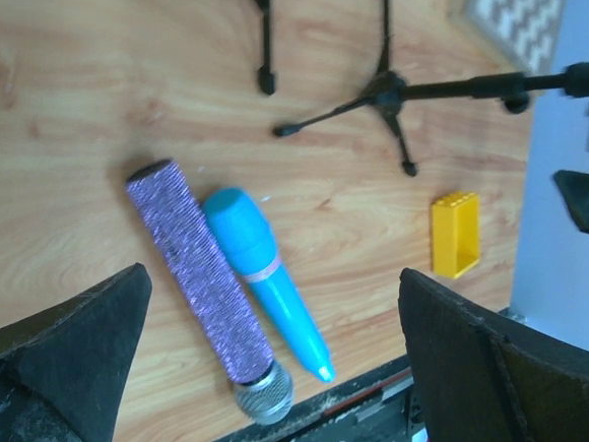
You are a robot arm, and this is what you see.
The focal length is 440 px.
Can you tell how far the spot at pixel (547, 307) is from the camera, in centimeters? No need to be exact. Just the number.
84
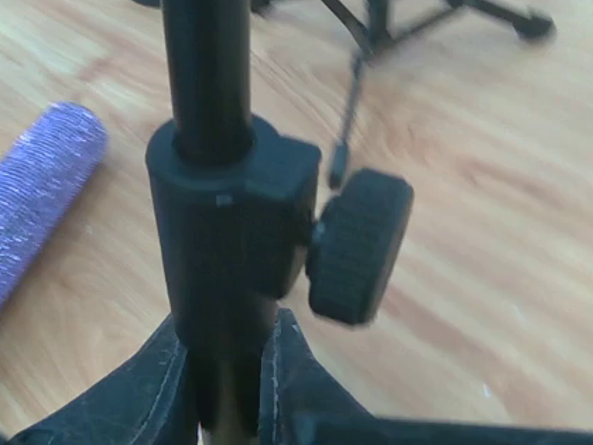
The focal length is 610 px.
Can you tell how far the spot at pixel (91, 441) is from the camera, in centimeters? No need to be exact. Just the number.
7
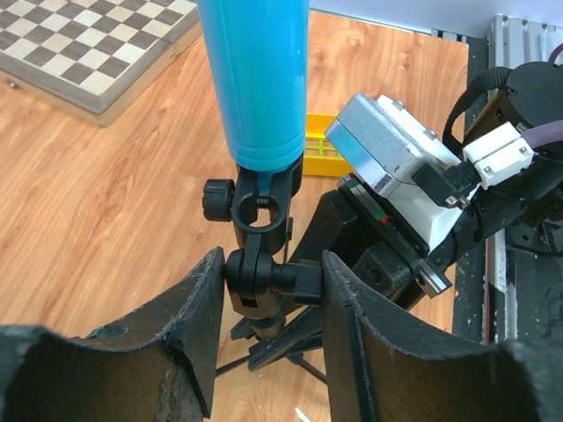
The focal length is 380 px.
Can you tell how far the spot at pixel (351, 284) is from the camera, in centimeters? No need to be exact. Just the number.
11
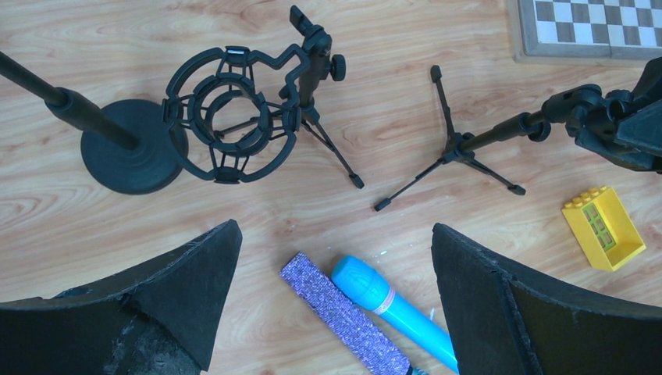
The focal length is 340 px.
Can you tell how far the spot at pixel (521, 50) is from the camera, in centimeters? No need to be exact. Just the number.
48
